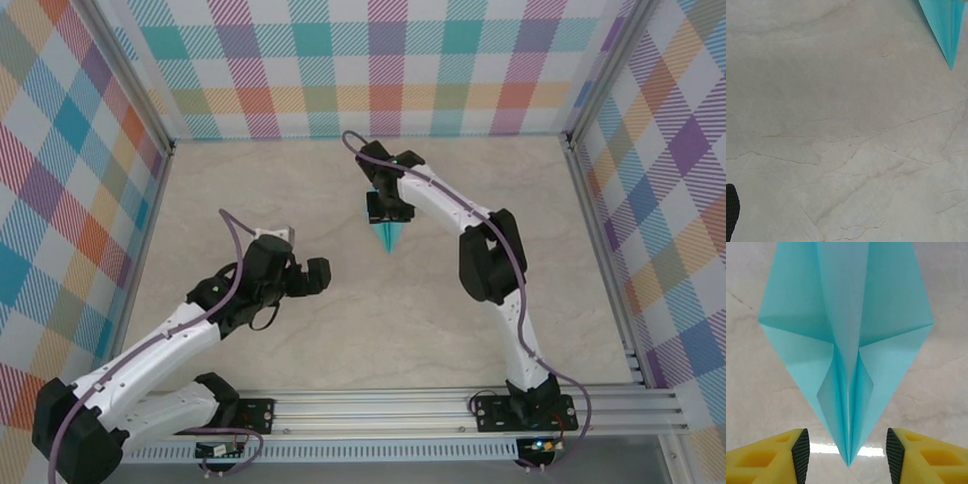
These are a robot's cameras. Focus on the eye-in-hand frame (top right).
Query: Where does the plane at (937, 6) sit laterally compared with the fingertips? [centimeters]
Result: right 10.2
Query: How far ahead of the fingertips, in the direction they point, is the plane at (937, 6)? [centimeters]
Result: 27.1
Query: What's the tool-frame vertical offset between the gripper's line and the plane at (937, 6)? [centimeters]
Result: up 4.3
